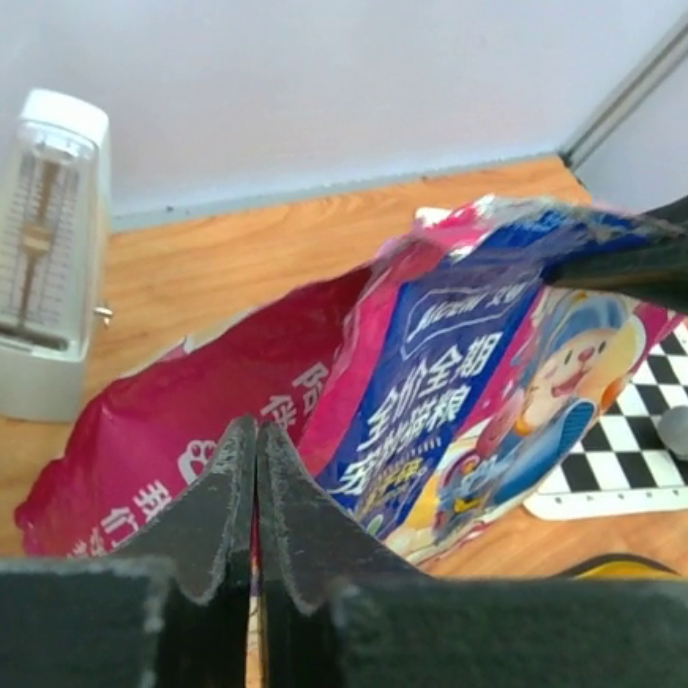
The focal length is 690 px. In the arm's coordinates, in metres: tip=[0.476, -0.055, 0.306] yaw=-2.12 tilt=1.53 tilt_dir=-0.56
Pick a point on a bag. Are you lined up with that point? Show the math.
Bag: at (425, 327)
Spot straight below the gripper: (85, 683)
Gap right in the picture ~ 0.047 m
Gap up in the picture ~ 0.042 m
Picture right, in the arm's axes = (cos(yaw), sin(yaw)) = (cos(-2.12), sin(-2.12)) = (-0.522, -0.853)
Picture up, in the arm's axes = (-sin(yaw), cos(yaw)) = (0.853, -0.522)
Move = gap right * picture right + gap up * picture up = 0.047 * (-0.522, -0.853) + 0.042 * (0.853, -0.522) = (0.011, -0.062) m
New position = tip + move = (0.476, -0.055) + (0.011, -0.062) = (0.487, -0.117) m
Distance to move = sqrt(0.011**2 + (-0.062)**2) = 0.063 m
Lined up (within 0.02 m)? 0.063 >= 0.02, so no
